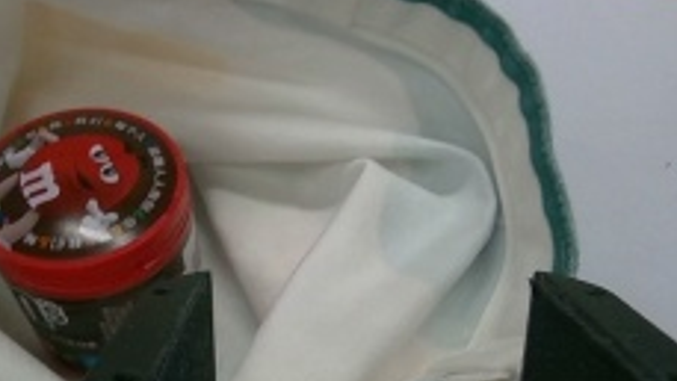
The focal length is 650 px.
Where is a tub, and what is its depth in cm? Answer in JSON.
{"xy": [75, 220], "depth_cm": 18.0}
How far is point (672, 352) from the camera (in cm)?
7.5
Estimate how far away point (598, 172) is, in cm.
30.9
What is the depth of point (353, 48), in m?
0.221
